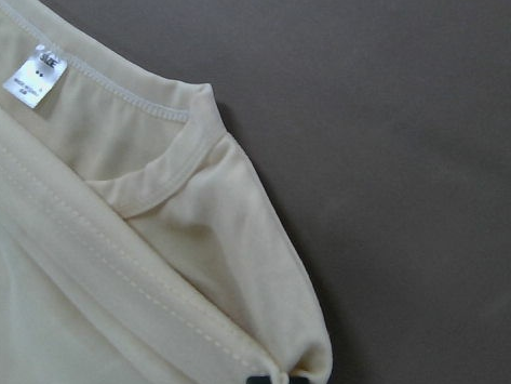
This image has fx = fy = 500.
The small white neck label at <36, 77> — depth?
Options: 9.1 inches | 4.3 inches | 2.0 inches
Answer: 9.1 inches
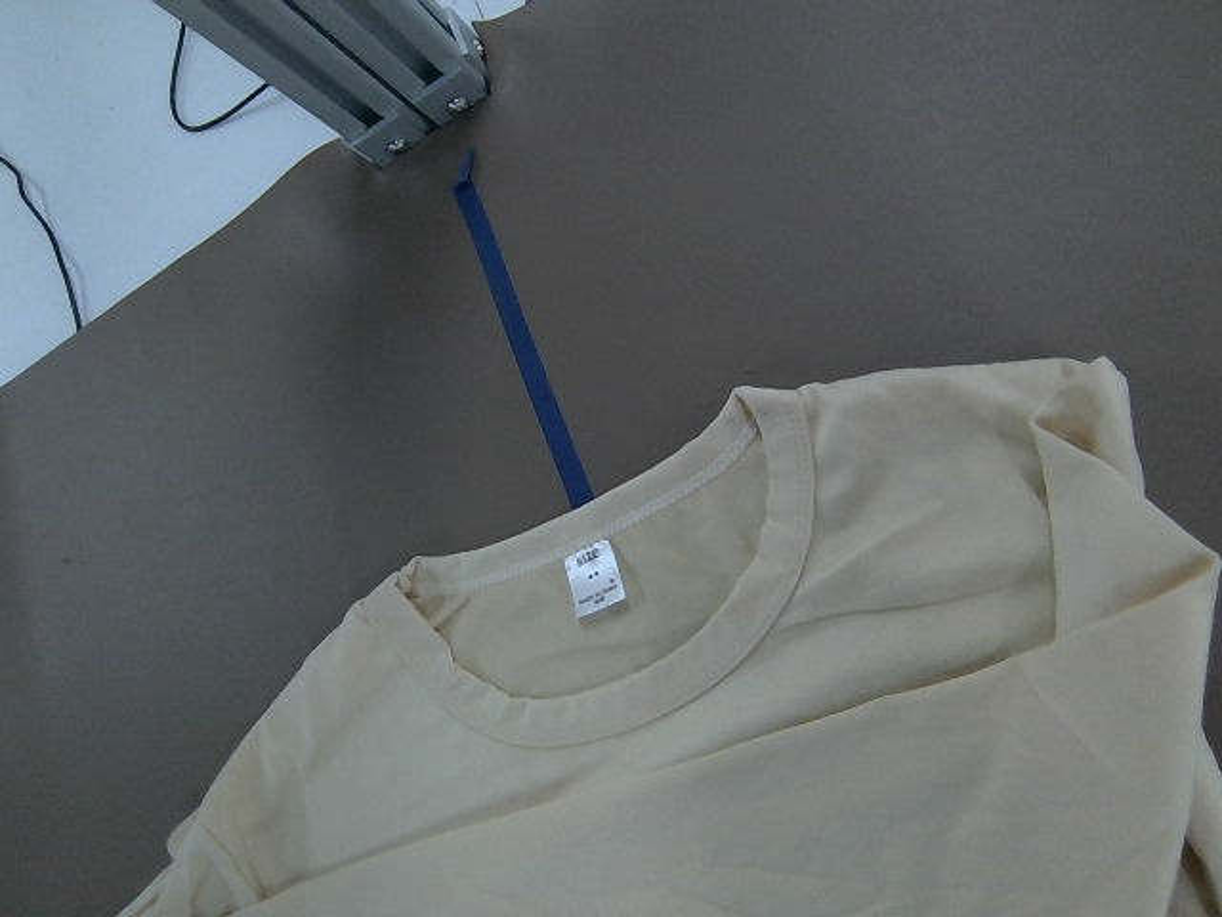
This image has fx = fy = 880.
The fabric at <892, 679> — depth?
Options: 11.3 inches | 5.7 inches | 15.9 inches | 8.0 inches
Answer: 11.3 inches
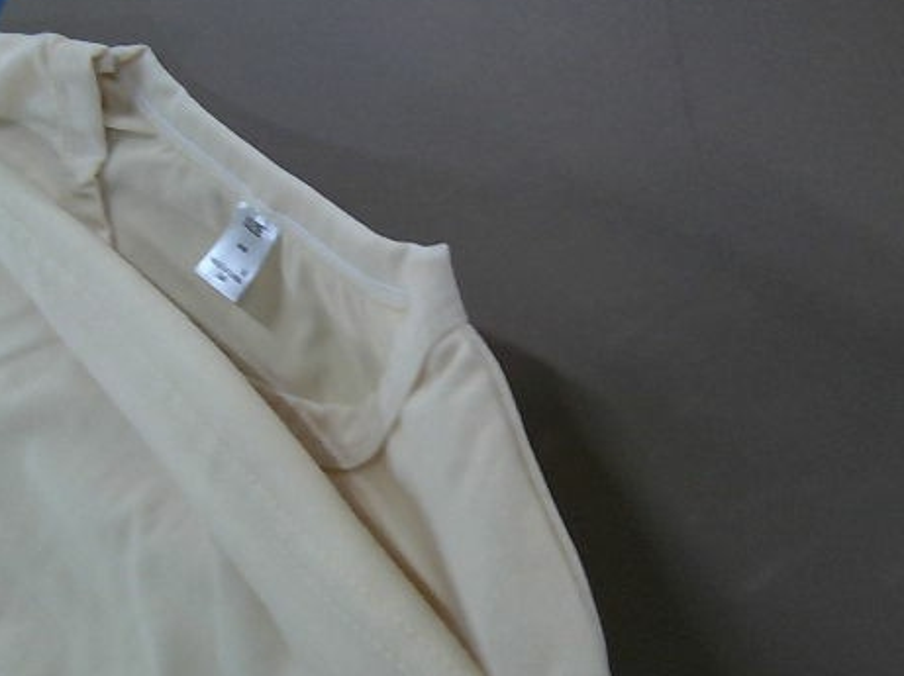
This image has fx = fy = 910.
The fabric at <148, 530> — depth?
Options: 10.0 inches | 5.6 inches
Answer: 10.0 inches
